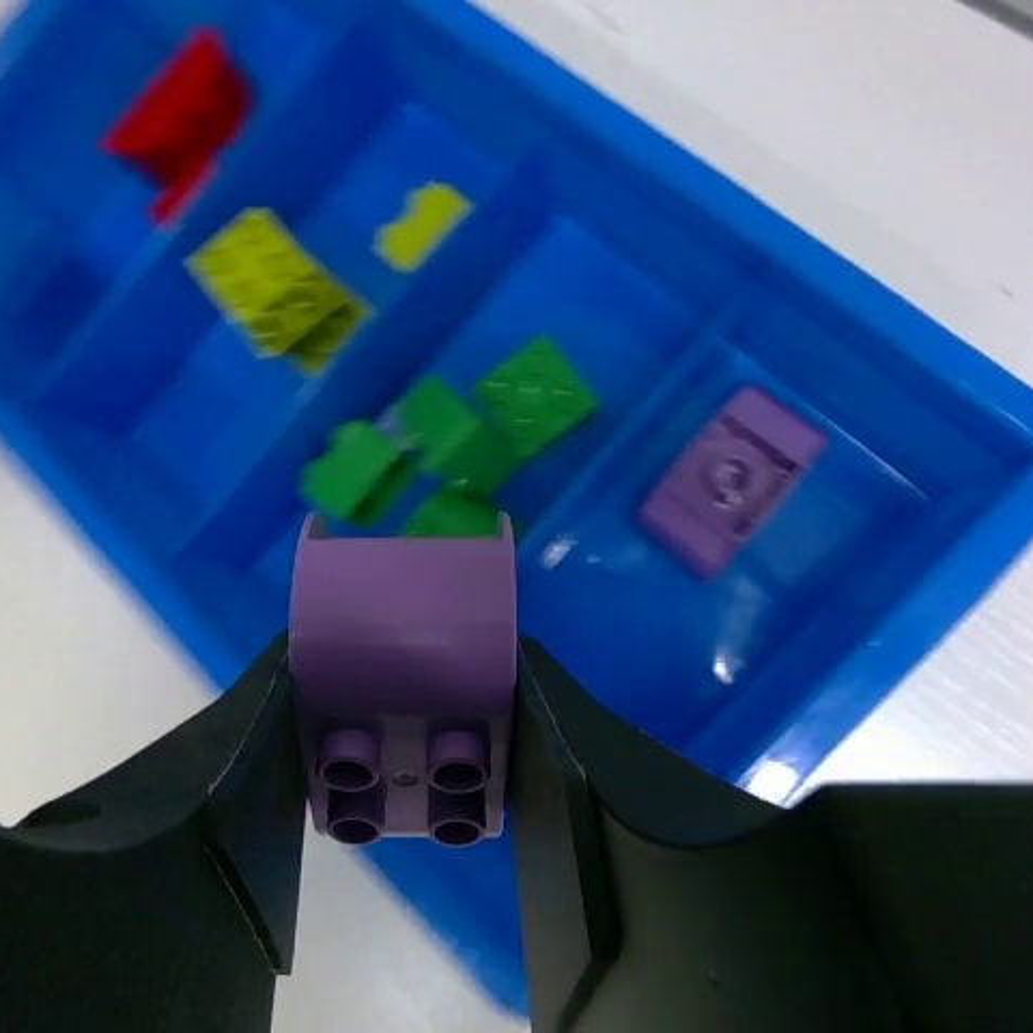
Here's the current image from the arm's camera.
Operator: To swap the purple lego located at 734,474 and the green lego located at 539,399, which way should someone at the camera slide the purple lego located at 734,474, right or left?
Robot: left
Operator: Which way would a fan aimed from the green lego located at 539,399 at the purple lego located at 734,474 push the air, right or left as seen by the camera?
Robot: right
